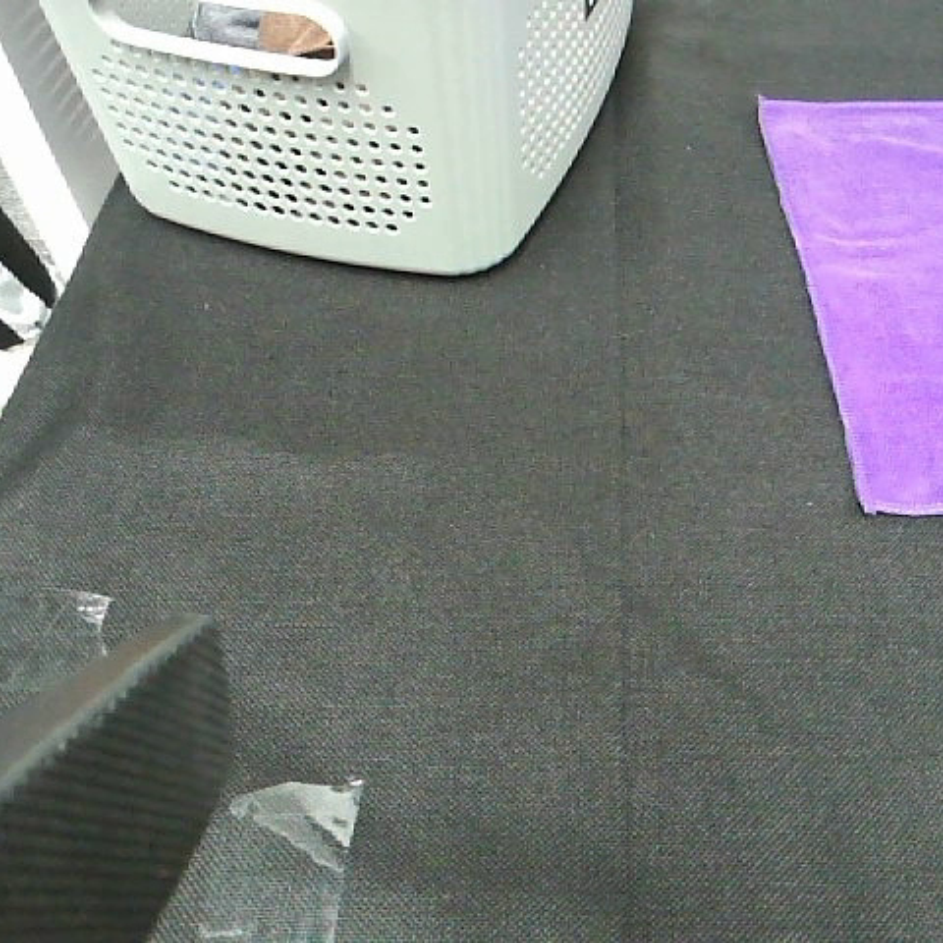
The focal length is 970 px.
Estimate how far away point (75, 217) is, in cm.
58.3
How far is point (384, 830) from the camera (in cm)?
35.1
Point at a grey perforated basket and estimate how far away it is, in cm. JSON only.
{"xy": [348, 118], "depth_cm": 45.5}
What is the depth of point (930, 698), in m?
0.39
